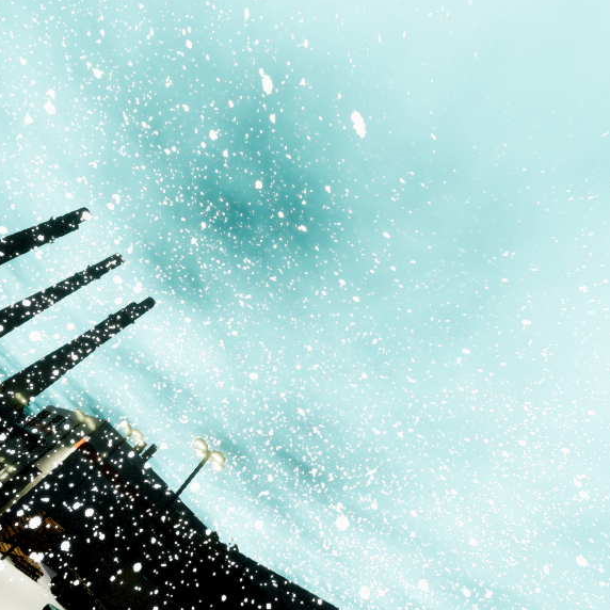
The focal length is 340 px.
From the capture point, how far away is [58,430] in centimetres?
4024

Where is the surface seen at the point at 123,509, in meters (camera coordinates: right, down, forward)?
(-19.33, 21.80, 35.37)

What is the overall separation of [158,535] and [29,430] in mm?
20413

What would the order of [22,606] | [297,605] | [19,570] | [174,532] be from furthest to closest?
[174,532] → [297,605] → [19,570] → [22,606]

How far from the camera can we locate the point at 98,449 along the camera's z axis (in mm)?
34435

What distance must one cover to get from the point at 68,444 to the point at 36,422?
16.1 metres

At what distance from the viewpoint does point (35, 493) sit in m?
30.1

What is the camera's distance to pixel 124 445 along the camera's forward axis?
118 ft

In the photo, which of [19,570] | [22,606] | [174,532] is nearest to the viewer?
[22,606]

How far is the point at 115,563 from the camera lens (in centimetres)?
2708

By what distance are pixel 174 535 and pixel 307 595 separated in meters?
16.8

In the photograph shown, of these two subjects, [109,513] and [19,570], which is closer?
[19,570]

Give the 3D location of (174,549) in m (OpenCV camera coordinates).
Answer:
(-15.29, 28.69, 38.83)

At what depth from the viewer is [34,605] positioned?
697 inches

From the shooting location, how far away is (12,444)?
43.1m

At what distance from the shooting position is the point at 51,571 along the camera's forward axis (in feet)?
96.6

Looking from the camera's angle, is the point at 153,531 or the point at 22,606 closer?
the point at 22,606

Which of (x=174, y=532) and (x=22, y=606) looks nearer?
(x=22, y=606)

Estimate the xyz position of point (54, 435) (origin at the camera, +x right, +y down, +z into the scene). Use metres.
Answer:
(-29.34, 15.47, 39.21)

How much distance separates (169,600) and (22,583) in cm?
868

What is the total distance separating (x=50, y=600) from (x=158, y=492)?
18.0 meters

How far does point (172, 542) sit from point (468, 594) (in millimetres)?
40895

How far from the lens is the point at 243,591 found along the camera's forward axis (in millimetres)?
27551
